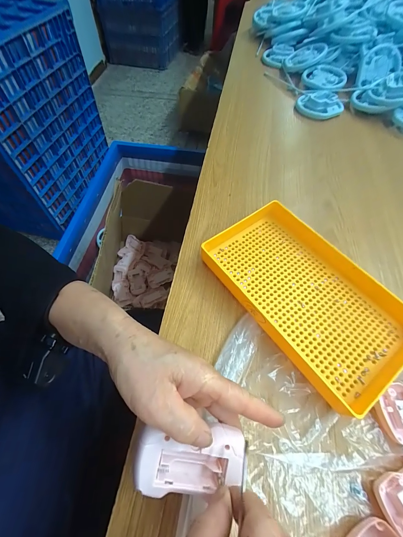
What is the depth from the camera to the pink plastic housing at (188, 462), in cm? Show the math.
Edges: (134, 463), (245, 456)
Actual size across the view ≈ 9.0 cm
Size in pixels = √((245 − 134)² + (463 − 456)²) = 111 px
Focal length ≈ 240 px
Distance from the camera = focal length × actual size / size in pixels = 240 × 9.0 / 111 = 19.5 cm
